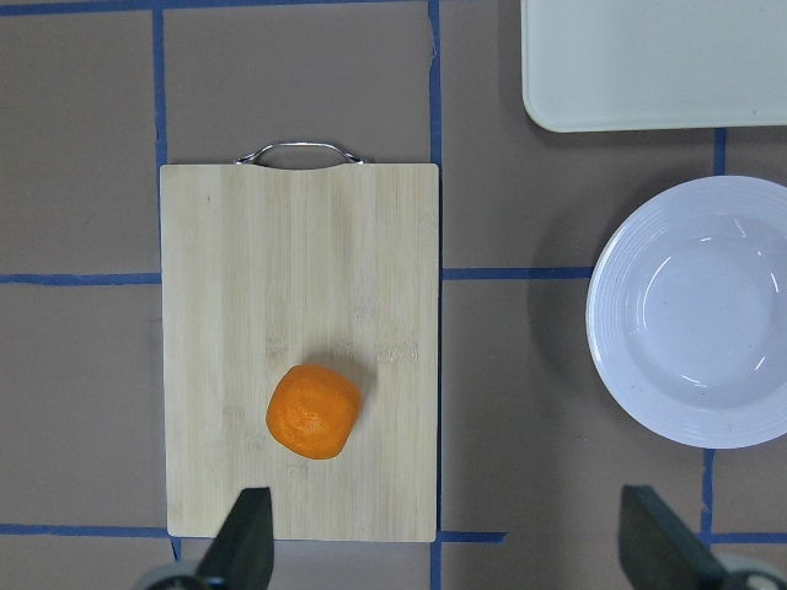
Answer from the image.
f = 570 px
Q1. Splitting the image down the middle and listing items per half, on which half's list, right or left, does the round white plate at (686, 316) not appear?
A1. left

Q2. Sliding the camera sideways to get the round white plate at (686, 316) out of the shot quickest, which way should it move, right or left?
A2. left

